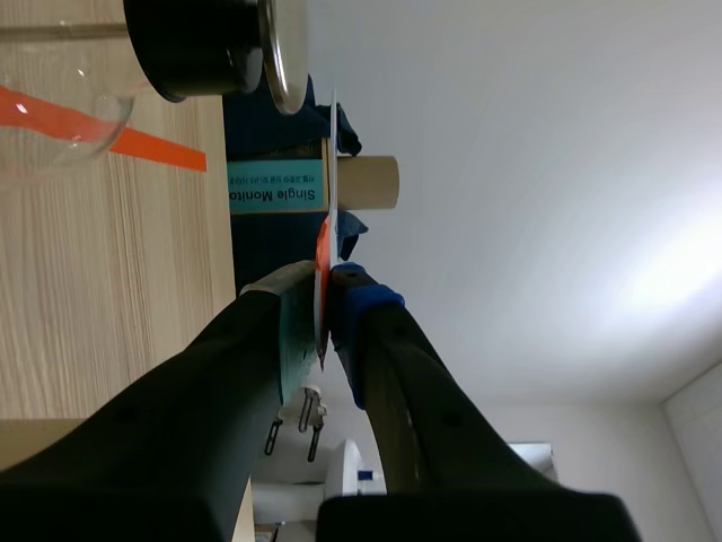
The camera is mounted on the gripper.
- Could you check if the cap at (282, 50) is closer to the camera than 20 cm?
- yep
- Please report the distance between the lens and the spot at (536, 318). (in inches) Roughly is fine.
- The spot at (536, 318) sits about 67 in away.
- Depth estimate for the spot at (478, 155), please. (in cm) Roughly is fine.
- Close to 114 cm.
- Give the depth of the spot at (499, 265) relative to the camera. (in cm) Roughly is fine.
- Maybe 147 cm.
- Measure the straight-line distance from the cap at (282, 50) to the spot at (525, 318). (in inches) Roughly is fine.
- Close to 68 in.
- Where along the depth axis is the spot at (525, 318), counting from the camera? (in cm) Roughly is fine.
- About 171 cm from the camera.
